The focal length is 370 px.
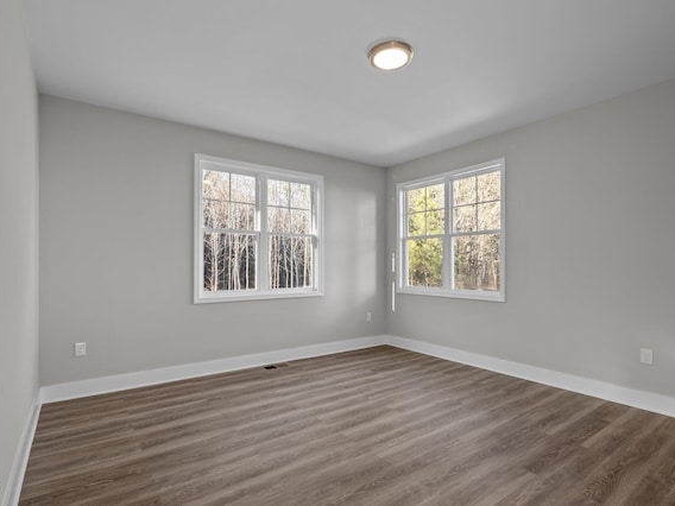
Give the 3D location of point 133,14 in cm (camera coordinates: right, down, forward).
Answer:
(-125, -146, 229)

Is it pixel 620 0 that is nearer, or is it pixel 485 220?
pixel 620 0

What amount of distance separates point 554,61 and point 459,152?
194 cm

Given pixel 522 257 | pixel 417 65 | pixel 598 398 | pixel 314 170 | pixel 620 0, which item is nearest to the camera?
pixel 620 0

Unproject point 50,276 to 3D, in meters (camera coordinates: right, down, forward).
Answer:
(-2.53, 0.20, 3.29)

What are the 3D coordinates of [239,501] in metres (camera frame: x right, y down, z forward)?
(-0.50, 1.27, 1.91)

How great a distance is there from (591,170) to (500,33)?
6.02 feet

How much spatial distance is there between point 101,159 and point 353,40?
2608 mm

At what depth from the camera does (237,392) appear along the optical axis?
11.5ft

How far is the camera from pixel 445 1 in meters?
2.18

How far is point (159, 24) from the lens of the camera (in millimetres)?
2381

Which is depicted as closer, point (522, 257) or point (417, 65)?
point (417, 65)

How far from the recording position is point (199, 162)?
161 inches

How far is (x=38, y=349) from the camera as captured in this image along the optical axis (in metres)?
3.23

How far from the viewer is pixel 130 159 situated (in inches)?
146

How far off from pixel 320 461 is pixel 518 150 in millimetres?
3670

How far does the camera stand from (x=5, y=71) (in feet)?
5.78

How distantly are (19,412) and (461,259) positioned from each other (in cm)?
437

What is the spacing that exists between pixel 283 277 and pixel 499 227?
2.69 metres

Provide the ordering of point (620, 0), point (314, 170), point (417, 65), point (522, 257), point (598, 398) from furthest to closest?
point (314, 170)
point (522, 257)
point (598, 398)
point (417, 65)
point (620, 0)

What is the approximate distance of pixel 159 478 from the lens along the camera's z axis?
212cm

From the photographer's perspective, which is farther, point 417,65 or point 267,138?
point 267,138

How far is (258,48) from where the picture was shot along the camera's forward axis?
8.66ft
